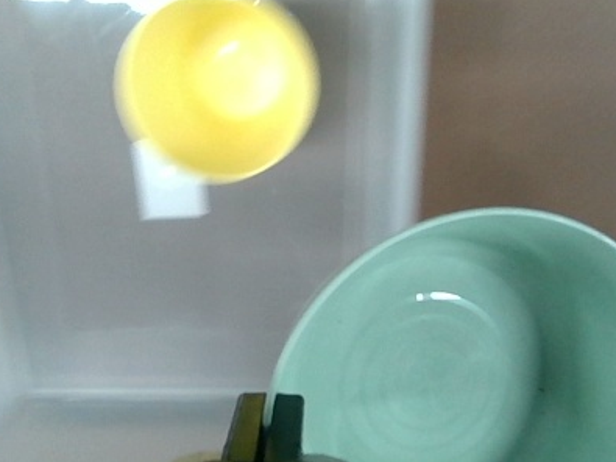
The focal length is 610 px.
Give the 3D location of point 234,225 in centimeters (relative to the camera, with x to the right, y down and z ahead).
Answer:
(-4.3, -0.3, 35.5)

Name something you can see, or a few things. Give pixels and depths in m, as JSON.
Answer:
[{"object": "cup", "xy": [217, 89], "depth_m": 0.322}, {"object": "bin wall", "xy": [404, 75], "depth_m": 0.325}, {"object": "bowl", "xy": [490, 387], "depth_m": 0.210}]

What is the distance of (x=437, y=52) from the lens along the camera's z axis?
321mm

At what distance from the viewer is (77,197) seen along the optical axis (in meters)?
0.35

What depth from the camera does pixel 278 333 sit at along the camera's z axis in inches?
14.95

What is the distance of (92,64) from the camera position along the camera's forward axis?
32.3 centimetres

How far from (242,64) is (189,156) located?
0.07m

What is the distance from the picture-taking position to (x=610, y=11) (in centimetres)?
31.4

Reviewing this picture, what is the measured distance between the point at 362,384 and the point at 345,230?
0.16m

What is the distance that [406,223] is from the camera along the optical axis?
348mm

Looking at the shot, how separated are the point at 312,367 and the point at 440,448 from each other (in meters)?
0.06

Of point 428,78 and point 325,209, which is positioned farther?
point 325,209

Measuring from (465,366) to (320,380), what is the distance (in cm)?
5.2

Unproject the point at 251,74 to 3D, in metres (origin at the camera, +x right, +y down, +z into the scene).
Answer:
(-0.030, -0.083, 0.320)

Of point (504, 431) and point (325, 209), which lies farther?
point (325, 209)

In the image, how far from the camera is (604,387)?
0.612ft

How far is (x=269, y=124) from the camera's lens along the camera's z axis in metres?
0.30

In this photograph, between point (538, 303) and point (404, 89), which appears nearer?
point (538, 303)
